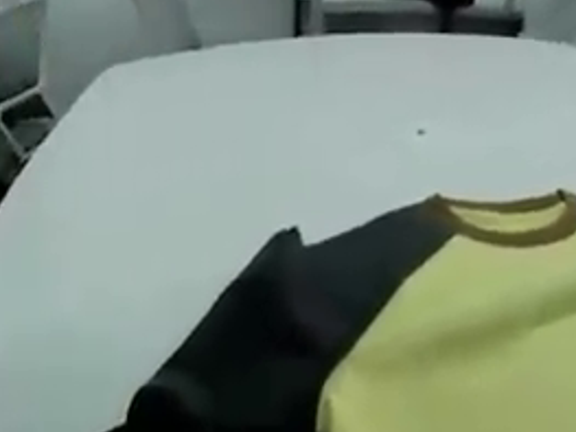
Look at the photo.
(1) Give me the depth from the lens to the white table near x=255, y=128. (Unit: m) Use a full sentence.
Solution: From where the picture was taken, the white table near x=255, y=128 is about 0.536 metres away.
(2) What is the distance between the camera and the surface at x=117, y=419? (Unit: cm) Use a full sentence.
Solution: Relative to the camera, the surface at x=117, y=419 sits at a depth of 22.5 centimetres.
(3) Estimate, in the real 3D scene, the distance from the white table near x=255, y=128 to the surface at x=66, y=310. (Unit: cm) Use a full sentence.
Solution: As the crow flies, the white table near x=255, y=128 to the surface at x=66, y=310 is 30.6 centimetres.
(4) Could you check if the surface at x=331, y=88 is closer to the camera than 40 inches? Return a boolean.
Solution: true
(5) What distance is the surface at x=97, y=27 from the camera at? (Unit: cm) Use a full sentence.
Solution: In camera coordinates, the surface at x=97, y=27 has a depth of 218.9 centimetres.
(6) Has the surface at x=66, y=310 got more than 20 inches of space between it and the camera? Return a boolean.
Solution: false
